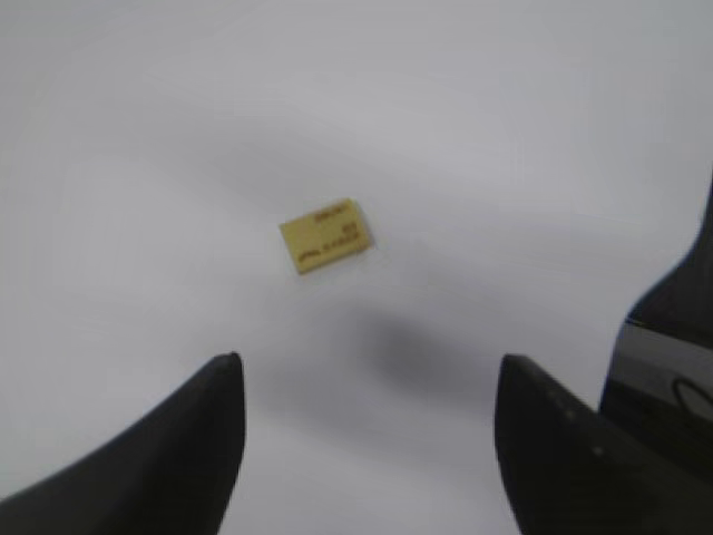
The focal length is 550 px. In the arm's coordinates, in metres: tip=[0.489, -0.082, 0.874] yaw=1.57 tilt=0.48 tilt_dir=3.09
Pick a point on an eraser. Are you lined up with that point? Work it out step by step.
Eraser: pixel (325, 236)
Spot straight below the gripper: (358, 363)
Gap right in the image ≈ -0.014 m
Gap up in the image ≈ 0.051 m
Image right, in the arm's axes = (cos(yaw), sin(yaw)) = (cos(1.57), sin(1.57)) = (0.001, 1.000)
Image up, in the arm's axes = (-sin(yaw), cos(yaw)) = (-1.000, 0.001)
Move = gap right × image right + gap up × image up = -0.014 × (0.001, 1.000) + 0.051 × (-1.000, 0.001) = (-0.051, -0.014) m
Goal = tip + move = (0.489, -0.082) + (-0.051, -0.014) = (0.438, -0.096) m
Length of the move = √((-0.051)² + (-0.014)²) = 0.053 m
Lined up (within 0.02 m)? 0.053 ≥ 0.02, so no
